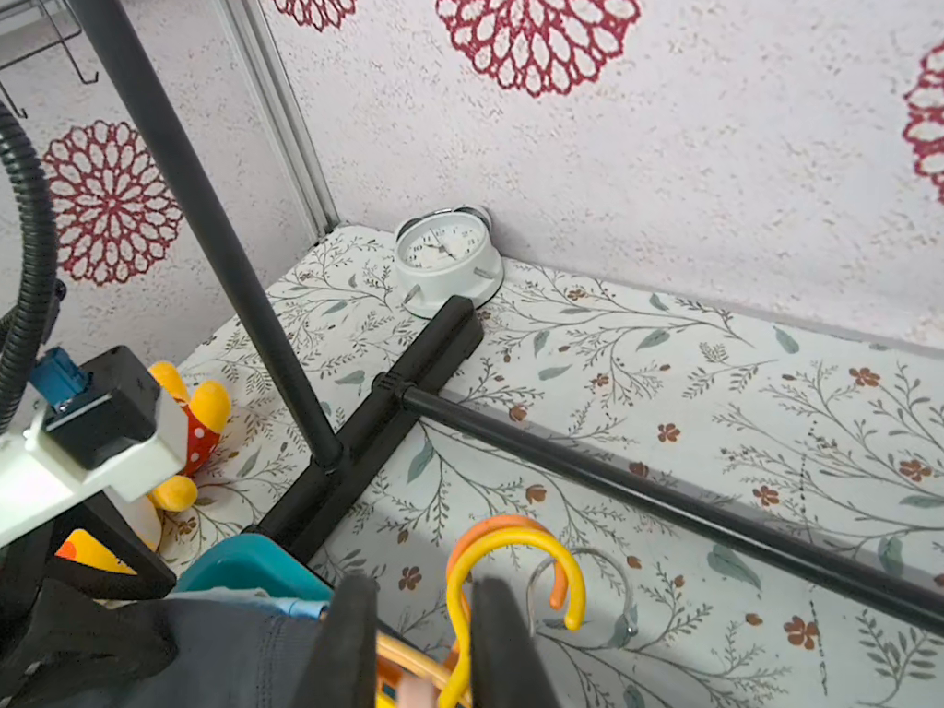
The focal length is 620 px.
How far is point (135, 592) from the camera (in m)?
0.29
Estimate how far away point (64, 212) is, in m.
0.65
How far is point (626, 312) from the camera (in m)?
0.57
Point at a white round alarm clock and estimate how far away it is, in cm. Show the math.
Location: (447, 258)
Endpoints: (395, 274), (496, 249)
Size in pixels = √((496 - 395)² + (274 - 249)²) = 104 px
Real size ≈ 10.7 cm
Distance from the camera = focal length · real size / size in pixels = 620 · 10.7 / 104 = 63.8 cm
